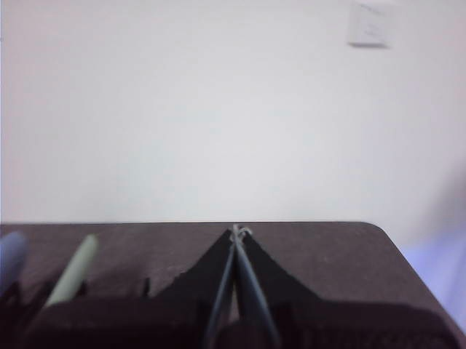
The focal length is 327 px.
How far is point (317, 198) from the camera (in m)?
0.883
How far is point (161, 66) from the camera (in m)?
0.752
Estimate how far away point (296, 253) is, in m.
0.787
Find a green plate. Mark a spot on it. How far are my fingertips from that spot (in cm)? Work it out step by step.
Where the fingertips would meet: at (238, 236), depth ≈ 13.4 cm
Green plate: at (73, 272), depth ≈ 49.1 cm
Ahead = object depth - fingertip depth = 49.1 - 13.4 = 35.7 cm
Right of the fingertips ≈ -24.5 cm
Down from the fingertips ≈ 12.2 cm
Distance = √(ahead² + right² + down²) = √(35.7² + (-24.5)² + 12.2²) = 45.0 cm
